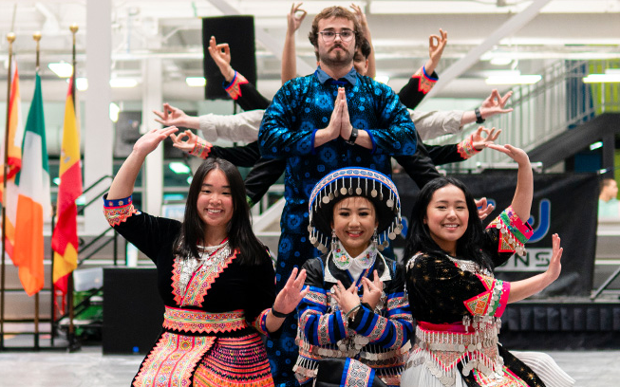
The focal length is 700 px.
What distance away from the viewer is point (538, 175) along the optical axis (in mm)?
5213

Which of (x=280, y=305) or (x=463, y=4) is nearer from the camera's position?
(x=280, y=305)

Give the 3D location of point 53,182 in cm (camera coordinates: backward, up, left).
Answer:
(-1441, 22, 524)

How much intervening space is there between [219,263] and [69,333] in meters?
3.56

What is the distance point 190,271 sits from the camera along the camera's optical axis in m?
2.06

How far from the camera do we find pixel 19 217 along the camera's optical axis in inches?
205

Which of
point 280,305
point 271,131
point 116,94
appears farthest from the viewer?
point 116,94

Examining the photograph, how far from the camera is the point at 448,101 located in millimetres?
14353

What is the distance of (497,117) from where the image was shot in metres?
11.7

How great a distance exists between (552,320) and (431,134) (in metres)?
2.34

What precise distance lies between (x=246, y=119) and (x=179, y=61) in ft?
36.5

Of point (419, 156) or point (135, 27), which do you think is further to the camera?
point (135, 27)

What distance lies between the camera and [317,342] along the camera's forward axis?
6.98 feet

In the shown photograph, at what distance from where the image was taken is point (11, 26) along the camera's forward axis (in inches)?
463

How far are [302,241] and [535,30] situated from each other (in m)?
9.30

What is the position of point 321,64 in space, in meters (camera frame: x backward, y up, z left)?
(-2.60, 0.48, -0.04)

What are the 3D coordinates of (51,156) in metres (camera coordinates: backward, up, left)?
(-16.06, 0.83, 5.88)

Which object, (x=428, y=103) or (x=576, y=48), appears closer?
(x=576, y=48)

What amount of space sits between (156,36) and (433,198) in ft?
34.7

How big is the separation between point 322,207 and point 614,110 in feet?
37.2

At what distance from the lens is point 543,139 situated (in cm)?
1169

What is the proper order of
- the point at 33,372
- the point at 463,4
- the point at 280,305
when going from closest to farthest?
1. the point at 280,305
2. the point at 33,372
3. the point at 463,4

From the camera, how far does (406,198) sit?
5259mm
